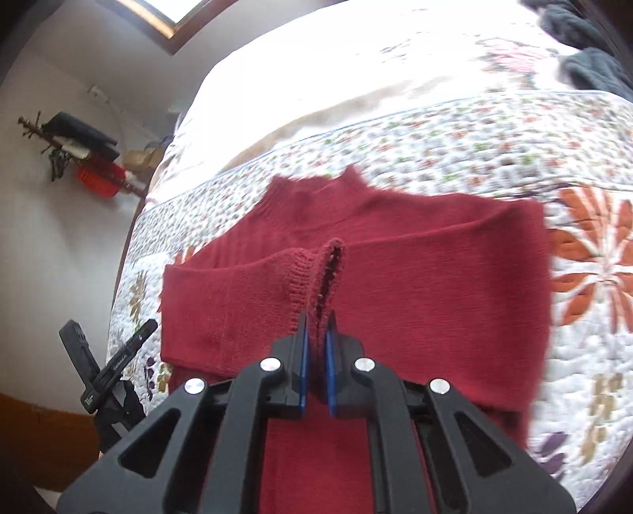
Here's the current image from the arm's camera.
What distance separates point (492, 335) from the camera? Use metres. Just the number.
0.15
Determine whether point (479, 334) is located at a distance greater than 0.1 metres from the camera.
Yep.
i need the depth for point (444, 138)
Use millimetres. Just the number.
239
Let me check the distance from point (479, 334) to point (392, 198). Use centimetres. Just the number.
16
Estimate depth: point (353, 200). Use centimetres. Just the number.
27
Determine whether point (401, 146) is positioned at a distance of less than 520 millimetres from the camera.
Yep.
